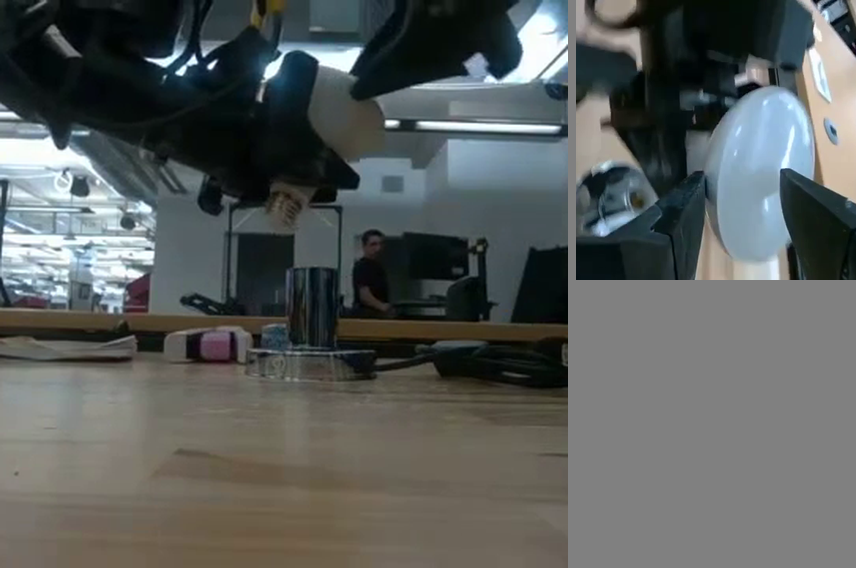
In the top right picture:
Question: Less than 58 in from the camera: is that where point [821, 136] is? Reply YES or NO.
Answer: YES

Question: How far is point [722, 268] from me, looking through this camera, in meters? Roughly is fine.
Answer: Around 0.36 m.

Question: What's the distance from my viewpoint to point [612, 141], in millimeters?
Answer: Approximately 322 mm.

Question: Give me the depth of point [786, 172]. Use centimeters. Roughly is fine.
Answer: The depth is 10 cm.

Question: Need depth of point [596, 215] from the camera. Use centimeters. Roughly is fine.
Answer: The camera is 26 cm from point [596, 215].

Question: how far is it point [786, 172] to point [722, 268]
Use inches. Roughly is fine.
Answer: ~12 in

